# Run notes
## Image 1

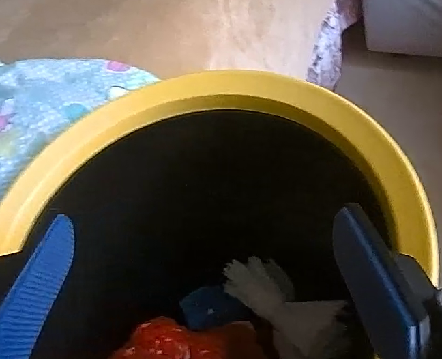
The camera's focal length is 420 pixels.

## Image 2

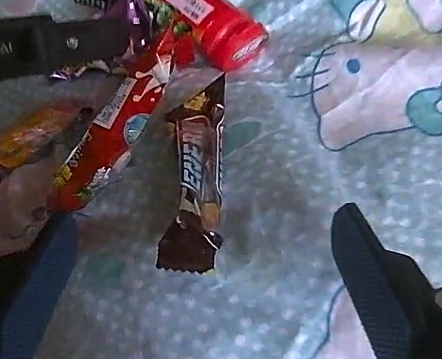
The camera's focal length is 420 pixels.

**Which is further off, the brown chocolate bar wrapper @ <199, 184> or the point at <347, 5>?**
the point at <347, 5>

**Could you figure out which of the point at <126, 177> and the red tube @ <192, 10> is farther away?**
the red tube @ <192, 10>

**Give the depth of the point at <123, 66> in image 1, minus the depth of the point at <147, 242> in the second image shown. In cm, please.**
24.3cm

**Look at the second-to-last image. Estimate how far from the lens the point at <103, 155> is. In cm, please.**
29.7cm

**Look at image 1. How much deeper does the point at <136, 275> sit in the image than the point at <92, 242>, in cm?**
4.8cm

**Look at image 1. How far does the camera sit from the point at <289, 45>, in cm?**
59.3cm

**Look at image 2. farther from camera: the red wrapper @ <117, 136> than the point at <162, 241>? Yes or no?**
yes

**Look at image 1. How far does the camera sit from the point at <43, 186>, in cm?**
27.5cm

